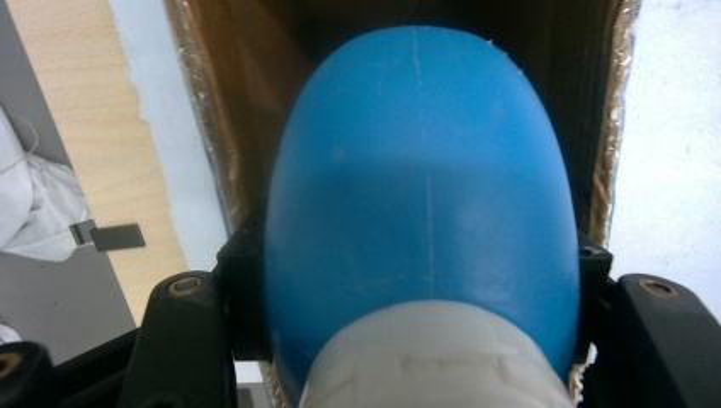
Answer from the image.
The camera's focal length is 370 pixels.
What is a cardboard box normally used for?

Storing or shipping things.

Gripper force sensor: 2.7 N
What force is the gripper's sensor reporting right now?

2.7 N

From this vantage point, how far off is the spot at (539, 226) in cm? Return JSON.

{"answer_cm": 6.8}

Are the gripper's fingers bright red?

No, they're black.

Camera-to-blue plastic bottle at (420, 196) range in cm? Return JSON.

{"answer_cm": 6.5}

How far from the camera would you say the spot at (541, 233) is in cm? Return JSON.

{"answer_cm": 6.8}

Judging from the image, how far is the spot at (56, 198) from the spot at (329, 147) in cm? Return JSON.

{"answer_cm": 124.1}

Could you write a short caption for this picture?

A robot gripper holds a smooth, rounded object over an open cardboard box.

